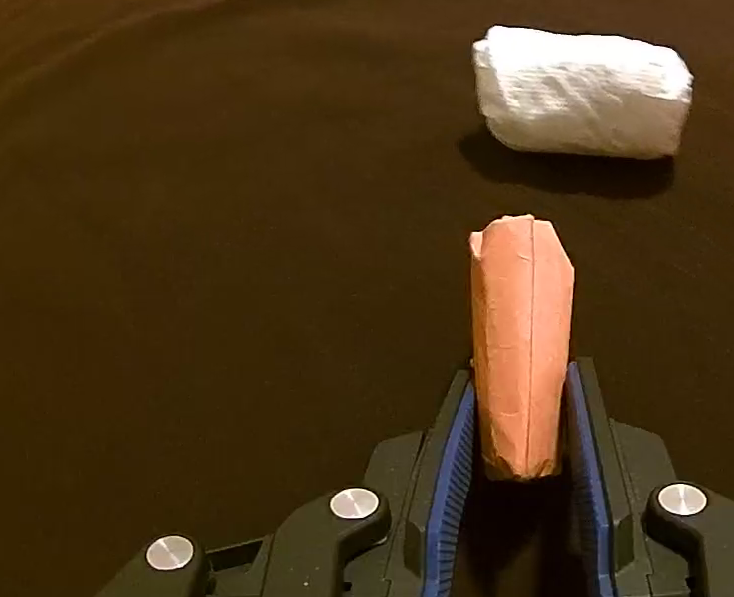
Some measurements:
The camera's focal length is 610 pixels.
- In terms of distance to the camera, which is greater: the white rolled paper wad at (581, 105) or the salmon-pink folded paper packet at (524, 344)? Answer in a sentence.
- The white rolled paper wad sits farther back.
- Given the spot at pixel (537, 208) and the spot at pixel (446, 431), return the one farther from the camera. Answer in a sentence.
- The farther one is the spot at pixel (537, 208).
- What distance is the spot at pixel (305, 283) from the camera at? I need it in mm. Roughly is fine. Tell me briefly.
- Approximately 160 mm.
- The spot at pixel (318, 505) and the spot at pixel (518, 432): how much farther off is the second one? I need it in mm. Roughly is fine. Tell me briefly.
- About 21 mm.
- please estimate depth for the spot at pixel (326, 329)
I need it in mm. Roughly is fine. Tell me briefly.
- Roughly 151 mm from the viewpoint.
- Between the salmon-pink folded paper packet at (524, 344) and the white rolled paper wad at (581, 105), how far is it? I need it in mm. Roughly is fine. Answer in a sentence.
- The distance is about 91 mm.
